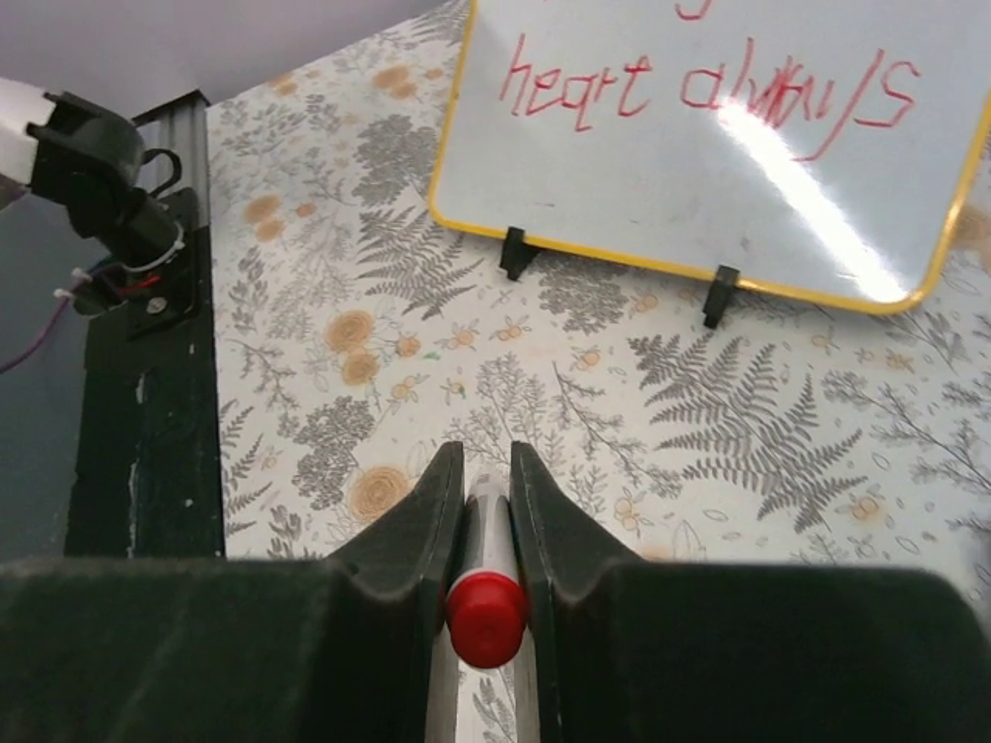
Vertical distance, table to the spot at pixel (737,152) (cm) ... 7.2
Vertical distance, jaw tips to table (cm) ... 20.4
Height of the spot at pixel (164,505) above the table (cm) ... 0.0
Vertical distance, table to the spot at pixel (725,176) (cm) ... 6.4
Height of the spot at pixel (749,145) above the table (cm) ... 7.5
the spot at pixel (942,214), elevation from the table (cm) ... 6.3
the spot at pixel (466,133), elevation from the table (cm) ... 6.4
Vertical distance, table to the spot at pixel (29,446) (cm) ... 0.0
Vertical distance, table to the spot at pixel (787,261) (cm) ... 3.9
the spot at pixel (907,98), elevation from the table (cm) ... 9.6
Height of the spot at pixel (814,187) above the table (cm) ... 6.4
